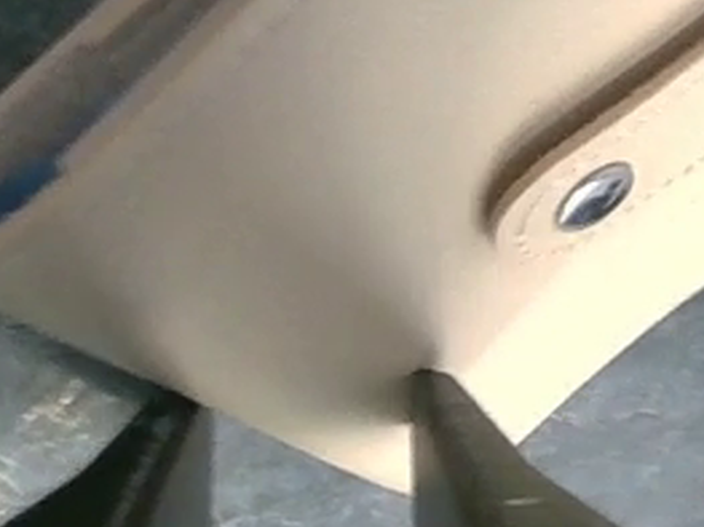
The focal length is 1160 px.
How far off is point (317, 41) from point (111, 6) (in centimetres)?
1.7

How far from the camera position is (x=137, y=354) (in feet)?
0.376

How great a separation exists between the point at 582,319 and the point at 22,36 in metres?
0.084

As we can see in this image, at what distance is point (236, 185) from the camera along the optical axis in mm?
100

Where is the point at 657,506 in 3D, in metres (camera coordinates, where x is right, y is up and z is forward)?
(0.080, -0.064, 0.308)

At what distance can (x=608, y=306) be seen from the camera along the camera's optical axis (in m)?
0.153

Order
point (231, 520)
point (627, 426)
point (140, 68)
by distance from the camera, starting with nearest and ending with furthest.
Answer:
1. point (140, 68)
2. point (231, 520)
3. point (627, 426)

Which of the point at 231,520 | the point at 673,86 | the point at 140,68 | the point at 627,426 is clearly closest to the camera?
the point at 140,68

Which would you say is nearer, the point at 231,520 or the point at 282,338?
the point at 282,338

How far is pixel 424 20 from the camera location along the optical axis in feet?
0.319

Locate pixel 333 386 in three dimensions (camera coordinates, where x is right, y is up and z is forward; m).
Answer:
(-0.002, -0.014, 0.134)

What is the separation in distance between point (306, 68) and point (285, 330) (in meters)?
0.035

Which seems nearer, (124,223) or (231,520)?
(124,223)

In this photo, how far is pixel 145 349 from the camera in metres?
0.114

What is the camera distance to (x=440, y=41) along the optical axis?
10.1cm

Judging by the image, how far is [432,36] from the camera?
9.9 centimetres

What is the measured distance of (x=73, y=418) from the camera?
140mm

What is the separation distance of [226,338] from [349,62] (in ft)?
0.113

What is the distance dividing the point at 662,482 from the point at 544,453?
2.90 inches

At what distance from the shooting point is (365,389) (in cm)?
13.7

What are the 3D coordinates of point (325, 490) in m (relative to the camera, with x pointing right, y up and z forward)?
(-0.005, -0.038, 0.193)

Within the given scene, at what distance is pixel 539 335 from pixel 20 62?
77mm

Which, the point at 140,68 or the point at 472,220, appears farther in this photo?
the point at 472,220
